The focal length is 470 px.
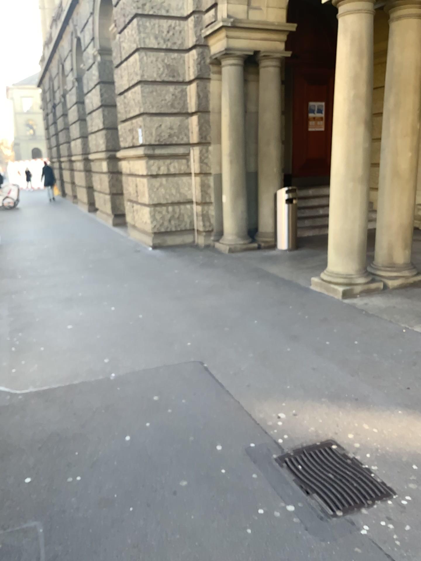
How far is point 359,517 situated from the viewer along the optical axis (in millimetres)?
2162

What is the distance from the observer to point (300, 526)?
2.12 meters

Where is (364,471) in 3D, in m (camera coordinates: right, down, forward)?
(0.81, 1.04, 2.49)

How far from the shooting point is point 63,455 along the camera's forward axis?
260 centimetres

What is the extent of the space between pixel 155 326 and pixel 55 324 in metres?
0.99

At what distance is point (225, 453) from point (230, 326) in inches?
76.9

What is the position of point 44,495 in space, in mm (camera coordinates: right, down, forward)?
(-805, 1074, 2293)

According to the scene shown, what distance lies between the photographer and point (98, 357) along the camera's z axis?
3891 mm

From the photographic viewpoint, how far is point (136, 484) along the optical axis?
238 cm

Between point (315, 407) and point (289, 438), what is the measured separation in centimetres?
38

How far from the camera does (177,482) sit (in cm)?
240

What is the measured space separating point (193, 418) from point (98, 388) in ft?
2.61

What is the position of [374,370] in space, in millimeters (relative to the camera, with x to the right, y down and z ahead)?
(1226, 713, 3500)

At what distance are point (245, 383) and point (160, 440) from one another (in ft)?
2.93

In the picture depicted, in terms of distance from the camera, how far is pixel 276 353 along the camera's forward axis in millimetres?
3910

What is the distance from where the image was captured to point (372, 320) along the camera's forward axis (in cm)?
448

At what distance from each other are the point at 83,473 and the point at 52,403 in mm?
828

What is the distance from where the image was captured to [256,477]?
96.1 inches
